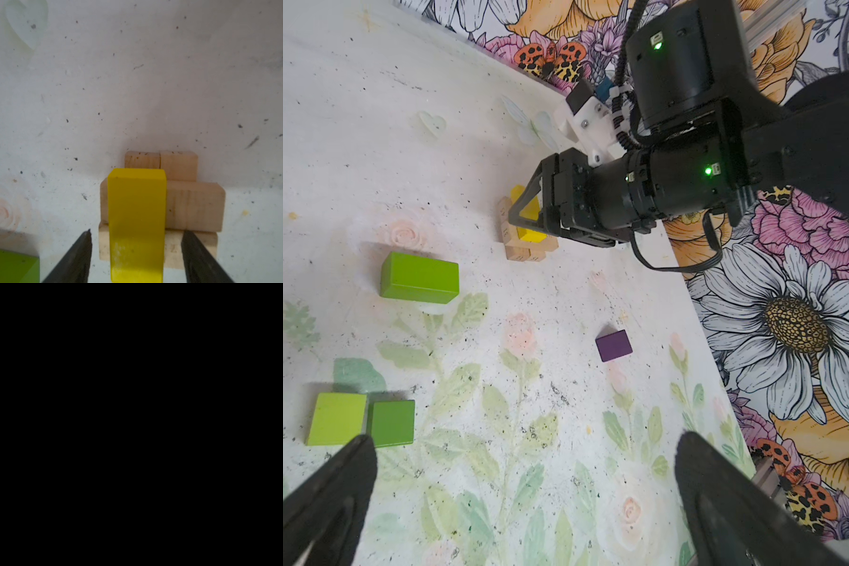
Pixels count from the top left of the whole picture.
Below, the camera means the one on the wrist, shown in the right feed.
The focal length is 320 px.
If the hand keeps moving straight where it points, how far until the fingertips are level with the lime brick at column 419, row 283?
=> 17.5 centimeters.
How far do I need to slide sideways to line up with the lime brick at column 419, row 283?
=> 8.8 centimeters left.
